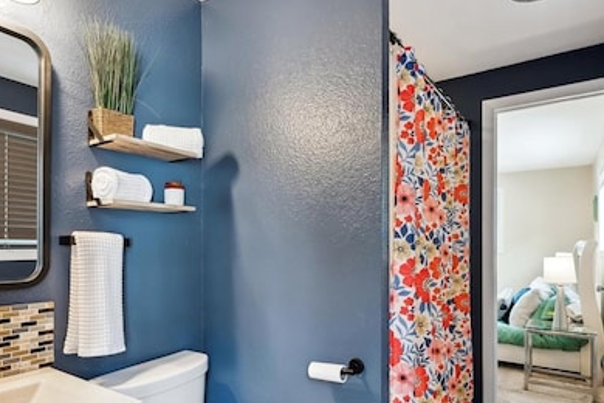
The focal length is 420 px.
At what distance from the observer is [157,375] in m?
1.38

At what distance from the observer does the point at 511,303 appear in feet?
15.6

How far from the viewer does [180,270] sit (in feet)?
5.68

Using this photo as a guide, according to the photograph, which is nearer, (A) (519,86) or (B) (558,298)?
(A) (519,86)

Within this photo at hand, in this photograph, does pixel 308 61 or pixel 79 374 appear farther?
pixel 308 61

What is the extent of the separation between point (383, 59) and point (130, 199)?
0.99 m

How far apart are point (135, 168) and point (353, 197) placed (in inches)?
32.7

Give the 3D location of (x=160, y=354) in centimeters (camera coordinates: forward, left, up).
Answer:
(159, 58, -62)

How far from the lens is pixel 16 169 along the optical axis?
120cm

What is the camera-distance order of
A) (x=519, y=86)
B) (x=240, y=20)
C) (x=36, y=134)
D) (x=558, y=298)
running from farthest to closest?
(x=558, y=298), (x=519, y=86), (x=240, y=20), (x=36, y=134)

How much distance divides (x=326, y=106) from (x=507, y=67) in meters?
1.84

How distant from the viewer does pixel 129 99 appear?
1497 mm

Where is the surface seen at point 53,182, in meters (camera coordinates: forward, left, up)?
(1.30, 0.82, 0.06)

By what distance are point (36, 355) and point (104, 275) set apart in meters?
0.32

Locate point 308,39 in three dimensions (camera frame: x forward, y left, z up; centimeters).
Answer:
(164, -1, 60)

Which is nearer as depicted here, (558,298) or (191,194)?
(191,194)

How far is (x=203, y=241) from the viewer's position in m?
1.84

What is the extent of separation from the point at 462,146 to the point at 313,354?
1739 mm

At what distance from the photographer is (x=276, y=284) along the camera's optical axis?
1626 millimetres

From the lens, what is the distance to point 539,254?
6445 mm

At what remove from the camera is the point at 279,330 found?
160 cm

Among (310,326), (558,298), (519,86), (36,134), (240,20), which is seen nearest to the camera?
(36,134)

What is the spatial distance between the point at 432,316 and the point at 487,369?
45.1 inches
